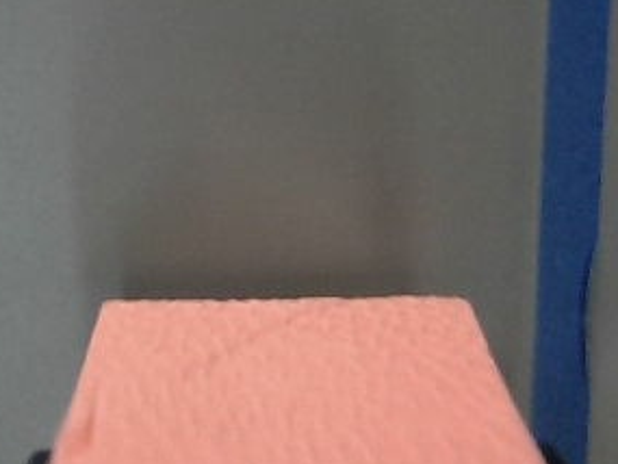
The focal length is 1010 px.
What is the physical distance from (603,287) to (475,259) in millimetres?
22

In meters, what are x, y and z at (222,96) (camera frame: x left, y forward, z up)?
(0.014, 0.163, 0.022)

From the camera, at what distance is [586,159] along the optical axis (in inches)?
6.67

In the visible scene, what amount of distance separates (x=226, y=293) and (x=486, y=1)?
6.4cm

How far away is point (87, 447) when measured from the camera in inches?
4.96

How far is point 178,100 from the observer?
0.162 m

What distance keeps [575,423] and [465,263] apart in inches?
1.34

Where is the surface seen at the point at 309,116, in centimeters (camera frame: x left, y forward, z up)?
(0.0, 16.4, 1.9)

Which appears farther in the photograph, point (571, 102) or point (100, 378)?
point (571, 102)

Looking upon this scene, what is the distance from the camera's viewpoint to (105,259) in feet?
0.549

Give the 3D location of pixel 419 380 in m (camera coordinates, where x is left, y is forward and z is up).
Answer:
(-0.015, 0.146, -0.021)

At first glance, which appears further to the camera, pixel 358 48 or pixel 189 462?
pixel 358 48

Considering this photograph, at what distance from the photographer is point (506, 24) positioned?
163mm

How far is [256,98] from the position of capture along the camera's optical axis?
0.163m

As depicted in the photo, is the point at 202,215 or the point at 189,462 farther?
the point at 202,215

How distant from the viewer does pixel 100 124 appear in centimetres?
16.2

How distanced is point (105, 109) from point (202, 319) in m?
0.038

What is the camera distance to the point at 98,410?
133 mm

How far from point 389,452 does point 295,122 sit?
0.190 feet

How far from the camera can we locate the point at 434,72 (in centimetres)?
16.4

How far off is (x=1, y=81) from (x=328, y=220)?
0.059 metres
